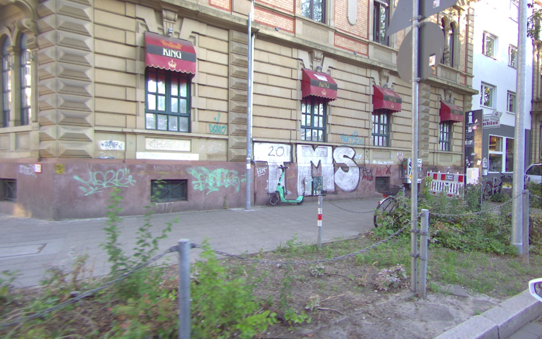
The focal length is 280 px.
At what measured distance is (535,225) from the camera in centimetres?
555

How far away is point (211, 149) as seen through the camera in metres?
7.82

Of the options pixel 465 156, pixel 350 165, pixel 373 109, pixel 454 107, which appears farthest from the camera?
pixel 454 107

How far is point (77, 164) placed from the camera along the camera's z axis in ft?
19.9

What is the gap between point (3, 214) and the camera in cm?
638

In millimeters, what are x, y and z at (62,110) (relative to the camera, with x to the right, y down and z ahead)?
(-4468, -1240, 5900)

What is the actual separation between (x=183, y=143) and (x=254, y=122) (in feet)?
7.24

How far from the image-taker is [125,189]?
6.55 meters

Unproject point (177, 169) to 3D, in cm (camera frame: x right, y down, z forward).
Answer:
(-246, -4, 716)

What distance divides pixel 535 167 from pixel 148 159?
18.1m

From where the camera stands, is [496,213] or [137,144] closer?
[496,213]

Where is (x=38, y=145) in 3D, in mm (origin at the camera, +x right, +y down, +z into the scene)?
(-5009, -546, 5941)

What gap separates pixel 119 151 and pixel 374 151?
9.08 meters

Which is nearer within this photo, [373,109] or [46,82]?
[46,82]

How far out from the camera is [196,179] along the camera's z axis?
24.3 ft

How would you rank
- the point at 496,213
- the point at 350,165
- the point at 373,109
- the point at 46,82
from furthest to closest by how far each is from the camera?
the point at 373,109 > the point at 350,165 > the point at 46,82 > the point at 496,213

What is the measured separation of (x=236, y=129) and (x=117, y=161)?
10.3ft

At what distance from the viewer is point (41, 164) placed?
6.01 meters

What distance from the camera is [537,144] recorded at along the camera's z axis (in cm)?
2014

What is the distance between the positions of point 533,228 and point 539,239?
3.21ft

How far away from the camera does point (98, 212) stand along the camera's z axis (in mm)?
6304

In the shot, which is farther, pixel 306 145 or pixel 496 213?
pixel 306 145

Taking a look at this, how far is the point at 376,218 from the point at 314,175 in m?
4.08
